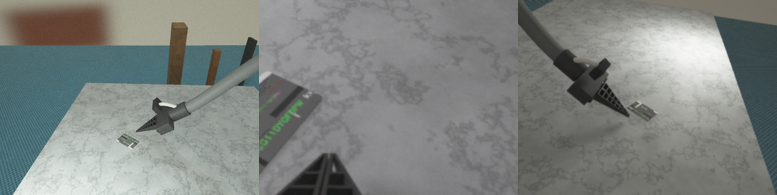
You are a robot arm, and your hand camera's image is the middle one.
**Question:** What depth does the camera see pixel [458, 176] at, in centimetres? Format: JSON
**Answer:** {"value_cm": 16.6}

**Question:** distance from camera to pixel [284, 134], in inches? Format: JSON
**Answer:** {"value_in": 6.4}

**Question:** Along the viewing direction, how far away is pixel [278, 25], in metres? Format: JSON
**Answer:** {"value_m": 0.240}

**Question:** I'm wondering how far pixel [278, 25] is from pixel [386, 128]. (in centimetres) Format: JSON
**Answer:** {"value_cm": 15.2}

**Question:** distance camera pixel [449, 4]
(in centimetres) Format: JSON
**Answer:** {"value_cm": 31.7}

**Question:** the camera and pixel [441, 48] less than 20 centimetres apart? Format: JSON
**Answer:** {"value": false}

